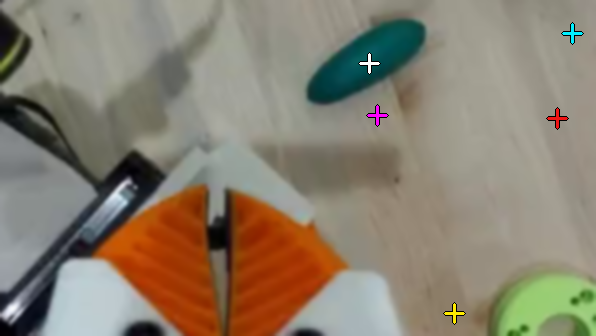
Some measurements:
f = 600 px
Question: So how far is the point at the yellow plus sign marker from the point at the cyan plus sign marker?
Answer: 221 mm

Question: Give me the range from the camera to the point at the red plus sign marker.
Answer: 466 mm

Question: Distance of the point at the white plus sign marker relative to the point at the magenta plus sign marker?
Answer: 48 mm

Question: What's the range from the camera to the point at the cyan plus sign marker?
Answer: 466 mm

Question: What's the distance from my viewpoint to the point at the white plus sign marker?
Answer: 418 mm

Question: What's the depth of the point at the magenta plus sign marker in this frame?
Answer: 451 mm

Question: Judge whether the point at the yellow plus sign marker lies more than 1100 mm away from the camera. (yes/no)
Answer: no

